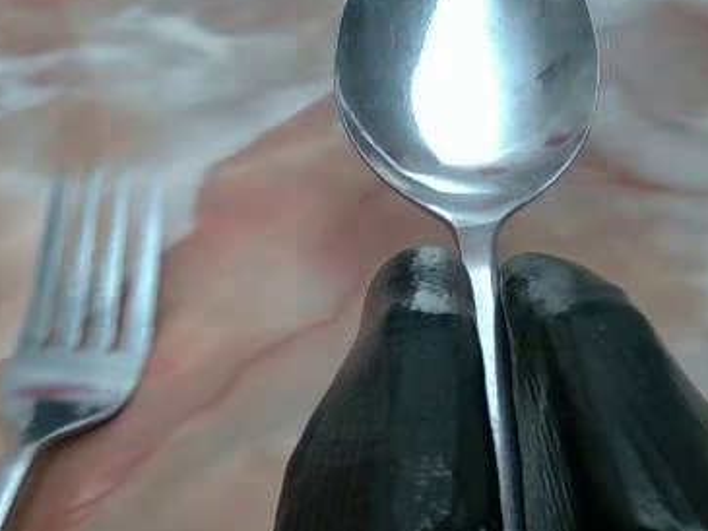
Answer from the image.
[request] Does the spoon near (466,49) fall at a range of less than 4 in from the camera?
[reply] No.
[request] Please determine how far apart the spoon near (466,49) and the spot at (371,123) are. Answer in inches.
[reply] 0.8 in.
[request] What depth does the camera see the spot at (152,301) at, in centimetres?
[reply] 14.6 cm.
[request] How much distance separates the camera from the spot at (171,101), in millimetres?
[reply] 193 mm.
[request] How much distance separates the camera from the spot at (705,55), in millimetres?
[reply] 218 mm.
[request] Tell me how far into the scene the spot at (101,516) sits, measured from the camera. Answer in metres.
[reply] 0.118 m.
